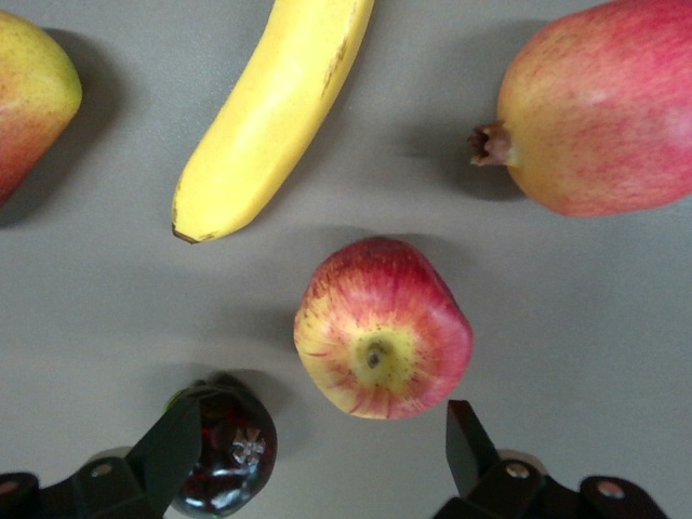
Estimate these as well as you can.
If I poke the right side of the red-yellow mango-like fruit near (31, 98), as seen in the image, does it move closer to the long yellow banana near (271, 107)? No.
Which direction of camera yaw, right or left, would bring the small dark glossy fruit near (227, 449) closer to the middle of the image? Left.
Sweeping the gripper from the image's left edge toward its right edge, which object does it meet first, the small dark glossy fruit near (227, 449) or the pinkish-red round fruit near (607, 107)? The small dark glossy fruit.
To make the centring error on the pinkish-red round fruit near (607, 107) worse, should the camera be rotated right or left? Left.
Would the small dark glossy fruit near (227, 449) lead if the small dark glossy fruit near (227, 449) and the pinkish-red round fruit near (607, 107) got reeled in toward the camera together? No.
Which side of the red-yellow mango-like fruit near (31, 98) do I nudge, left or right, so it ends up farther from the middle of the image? Right.
